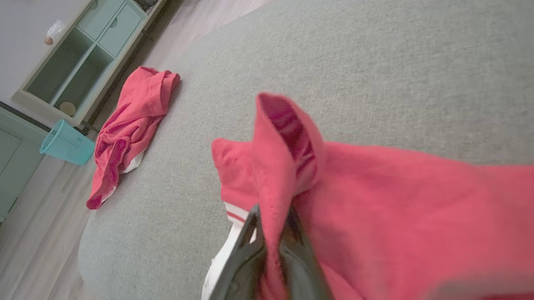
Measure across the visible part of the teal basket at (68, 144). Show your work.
Actual span ~ 22.6 cm
Endpoints: (63, 160), (74, 126)
Span in the image = sqrt((74 - 63)**2 + (160 - 126)**2) = 36 px
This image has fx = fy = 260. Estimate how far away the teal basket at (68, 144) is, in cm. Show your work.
Depth = focal length * actual span / span in the image = 260 * 22.6 / 36 = 163.2 cm
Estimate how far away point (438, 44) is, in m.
0.167
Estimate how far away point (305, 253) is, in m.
0.074
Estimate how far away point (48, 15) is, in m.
1.615
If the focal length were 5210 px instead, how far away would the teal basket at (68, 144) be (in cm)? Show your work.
Depth = focal length * actual span / span in the image = 5210 * 22.6 / 36 = 3270.7 cm
